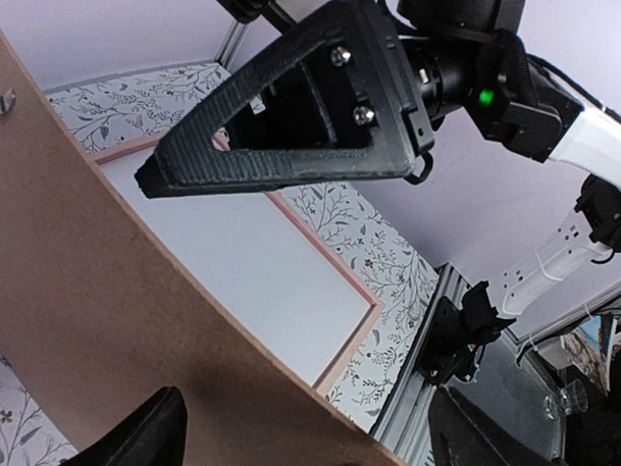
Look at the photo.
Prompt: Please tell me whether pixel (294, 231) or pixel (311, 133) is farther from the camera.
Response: Pixel (294, 231)

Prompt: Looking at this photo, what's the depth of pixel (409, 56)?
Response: Approx. 16.9 cm

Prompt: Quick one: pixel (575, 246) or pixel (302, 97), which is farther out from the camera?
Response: Pixel (575, 246)

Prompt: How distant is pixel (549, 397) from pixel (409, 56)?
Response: Approx. 89.5 cm

